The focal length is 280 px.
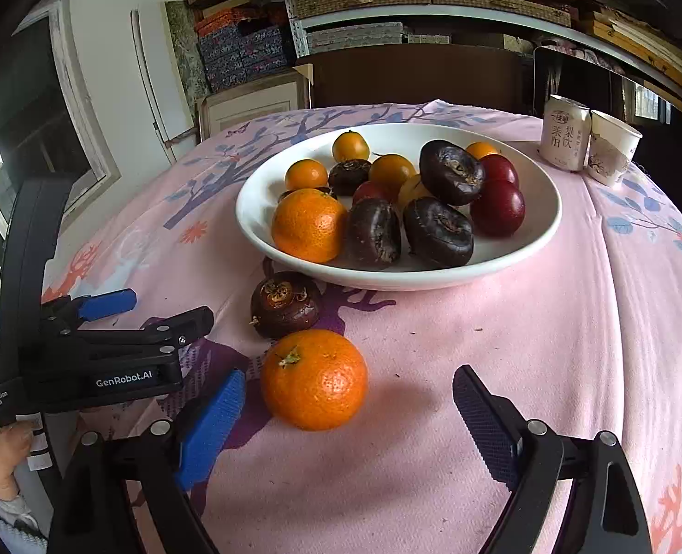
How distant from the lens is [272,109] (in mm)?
1062

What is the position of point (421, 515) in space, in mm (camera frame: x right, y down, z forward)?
(32, 95, 81)

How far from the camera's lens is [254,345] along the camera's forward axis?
0.155 m

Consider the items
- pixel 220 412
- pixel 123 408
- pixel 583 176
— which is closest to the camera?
pixel 220 412

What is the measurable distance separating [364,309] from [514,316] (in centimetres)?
8.7

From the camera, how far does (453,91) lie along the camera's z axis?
2.727ft

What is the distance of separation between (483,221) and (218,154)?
456mm

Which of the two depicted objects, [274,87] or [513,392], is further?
[274,87]

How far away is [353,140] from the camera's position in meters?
0.252

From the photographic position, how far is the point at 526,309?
138 millimetres

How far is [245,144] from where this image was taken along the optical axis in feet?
1.472

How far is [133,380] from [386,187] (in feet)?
0.629

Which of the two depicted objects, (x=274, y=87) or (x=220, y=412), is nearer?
(x=220, y=412)

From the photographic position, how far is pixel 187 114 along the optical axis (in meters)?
1.161

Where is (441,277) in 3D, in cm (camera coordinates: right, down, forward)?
(4.4, 0.0, 11.8)

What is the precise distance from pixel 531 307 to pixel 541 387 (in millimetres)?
51

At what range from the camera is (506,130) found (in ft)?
1.111
